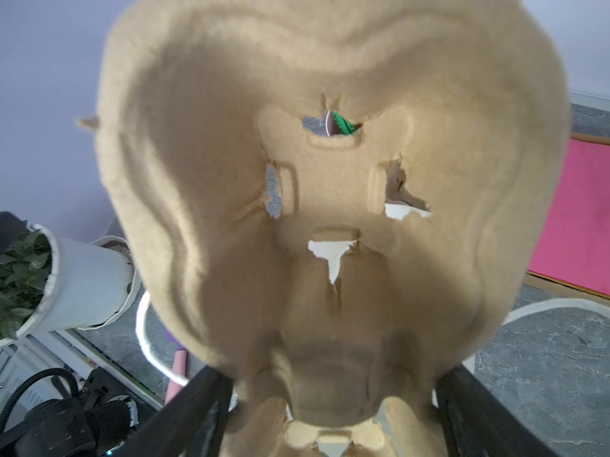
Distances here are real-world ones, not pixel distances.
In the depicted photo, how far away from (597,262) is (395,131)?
0.416 meters

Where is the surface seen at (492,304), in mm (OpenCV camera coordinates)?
(52, 20, 66)

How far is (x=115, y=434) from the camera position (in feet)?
1.334

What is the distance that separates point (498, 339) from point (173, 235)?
44.0cm

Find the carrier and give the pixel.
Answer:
[320,158]

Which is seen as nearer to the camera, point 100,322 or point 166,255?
point 166,255

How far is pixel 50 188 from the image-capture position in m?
0.555

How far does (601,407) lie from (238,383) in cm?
48.0

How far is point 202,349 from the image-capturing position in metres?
0.080

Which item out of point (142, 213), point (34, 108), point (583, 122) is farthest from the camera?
point (34, 108)

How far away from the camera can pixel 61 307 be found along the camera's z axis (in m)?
0.431

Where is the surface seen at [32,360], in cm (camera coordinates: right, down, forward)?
(-51.7, 23.5, 56.4)

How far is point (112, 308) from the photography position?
518 mm

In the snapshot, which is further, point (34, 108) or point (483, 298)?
point (34, 108)

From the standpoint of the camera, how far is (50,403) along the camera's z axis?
0.379 meters

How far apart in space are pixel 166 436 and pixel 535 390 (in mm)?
453

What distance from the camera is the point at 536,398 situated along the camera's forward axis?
315 millimetres

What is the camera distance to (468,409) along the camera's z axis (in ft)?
0.220
